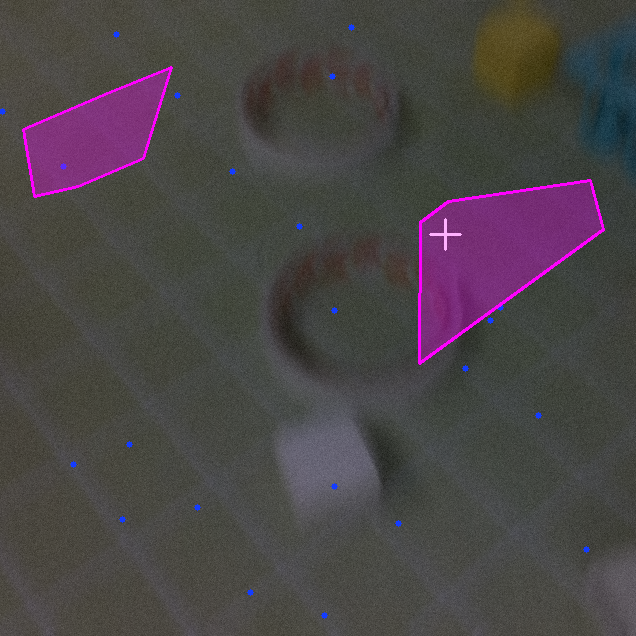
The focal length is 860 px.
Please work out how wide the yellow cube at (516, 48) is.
My estimate is 5.6 cm.
